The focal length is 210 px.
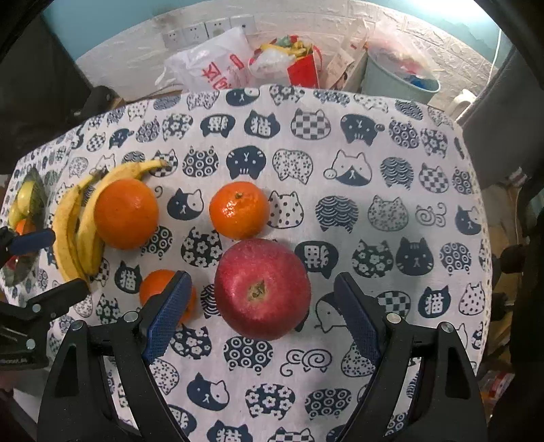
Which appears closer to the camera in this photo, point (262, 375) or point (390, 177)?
point (262, 375)

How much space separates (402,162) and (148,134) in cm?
29.8

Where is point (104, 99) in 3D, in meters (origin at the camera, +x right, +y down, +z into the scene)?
(-0.726, -0.555, 0.635)

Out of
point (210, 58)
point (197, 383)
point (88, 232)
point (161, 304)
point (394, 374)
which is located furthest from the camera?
point (210, 58)

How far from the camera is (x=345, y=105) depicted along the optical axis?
0.186m

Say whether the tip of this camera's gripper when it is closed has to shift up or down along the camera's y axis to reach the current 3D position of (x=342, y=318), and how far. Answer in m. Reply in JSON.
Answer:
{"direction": "down", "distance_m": 0.045}

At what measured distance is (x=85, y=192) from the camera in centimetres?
20.7

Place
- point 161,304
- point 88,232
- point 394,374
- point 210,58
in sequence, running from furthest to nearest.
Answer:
point 210,58 → point 88,232 → point 161,304 → point 394,374

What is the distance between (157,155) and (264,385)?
0.262 m

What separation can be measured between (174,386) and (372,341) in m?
0.177

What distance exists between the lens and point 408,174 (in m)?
0.178

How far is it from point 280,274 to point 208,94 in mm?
218

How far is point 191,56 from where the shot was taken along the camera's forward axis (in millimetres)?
471

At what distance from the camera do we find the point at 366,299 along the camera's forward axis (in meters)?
0.082

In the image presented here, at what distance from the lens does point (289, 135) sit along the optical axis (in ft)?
0.653

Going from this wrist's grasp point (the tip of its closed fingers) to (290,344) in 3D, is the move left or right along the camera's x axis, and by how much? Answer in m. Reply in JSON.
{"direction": "right", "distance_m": 0.022}

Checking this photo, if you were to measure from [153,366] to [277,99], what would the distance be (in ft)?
0.994

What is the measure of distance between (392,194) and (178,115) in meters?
0.252

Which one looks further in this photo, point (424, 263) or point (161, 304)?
point (424, 263)

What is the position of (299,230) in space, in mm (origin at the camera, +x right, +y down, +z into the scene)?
(32, 9, 183)

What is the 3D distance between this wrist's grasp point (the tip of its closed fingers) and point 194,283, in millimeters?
83

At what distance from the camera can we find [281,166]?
0.649 ft

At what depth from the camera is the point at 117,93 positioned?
27.34 inches

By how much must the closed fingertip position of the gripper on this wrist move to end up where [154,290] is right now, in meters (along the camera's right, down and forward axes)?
(-0.083, 0.016, 0.008)

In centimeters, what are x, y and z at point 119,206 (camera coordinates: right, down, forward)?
(-12.0, -1.2, 14.6)

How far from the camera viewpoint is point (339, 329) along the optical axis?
15.0cm

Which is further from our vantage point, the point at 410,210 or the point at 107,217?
the point at 410,210
